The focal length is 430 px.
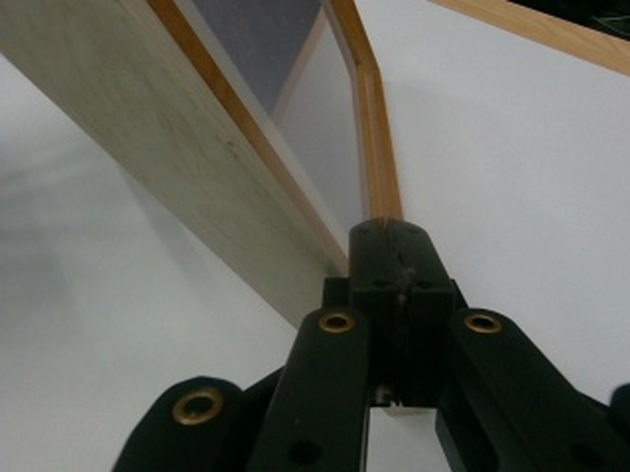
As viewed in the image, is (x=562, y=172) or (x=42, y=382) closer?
(x=42, y=382)

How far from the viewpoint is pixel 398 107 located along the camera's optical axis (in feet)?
1.002

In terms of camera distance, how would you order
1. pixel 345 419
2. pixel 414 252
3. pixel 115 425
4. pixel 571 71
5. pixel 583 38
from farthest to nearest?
pixel 583 38 → pixel 571 71 → pixel 115 425 → pixel 414 252 → pixel 345 419

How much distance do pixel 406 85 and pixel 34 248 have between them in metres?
0.269

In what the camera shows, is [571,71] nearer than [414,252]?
No

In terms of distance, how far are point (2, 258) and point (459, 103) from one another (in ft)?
0.997

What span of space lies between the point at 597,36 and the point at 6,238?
50.2 centimetres

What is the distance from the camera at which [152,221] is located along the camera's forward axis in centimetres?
25.7

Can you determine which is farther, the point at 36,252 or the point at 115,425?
the point at 36,252

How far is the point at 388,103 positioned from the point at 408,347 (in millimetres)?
261

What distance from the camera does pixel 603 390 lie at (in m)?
0.169

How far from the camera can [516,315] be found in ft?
0.637

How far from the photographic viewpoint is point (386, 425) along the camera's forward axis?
170 millimetres

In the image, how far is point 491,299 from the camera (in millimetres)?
200

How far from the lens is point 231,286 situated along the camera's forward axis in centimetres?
22.2

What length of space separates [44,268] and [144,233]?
0.054 meters

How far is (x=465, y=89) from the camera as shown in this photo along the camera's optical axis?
31.2 centimetres

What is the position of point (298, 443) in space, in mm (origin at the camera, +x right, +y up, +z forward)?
(-2, -24, 49)

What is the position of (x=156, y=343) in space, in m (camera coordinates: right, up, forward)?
(-0.074, -0.050, 0.205)

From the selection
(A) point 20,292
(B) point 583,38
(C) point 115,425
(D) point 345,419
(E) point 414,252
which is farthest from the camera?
(B) point 583,38

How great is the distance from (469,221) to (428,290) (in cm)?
17.0

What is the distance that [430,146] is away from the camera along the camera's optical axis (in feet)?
0.904

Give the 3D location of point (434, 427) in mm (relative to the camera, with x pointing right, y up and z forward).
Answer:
(48, -76, 167)
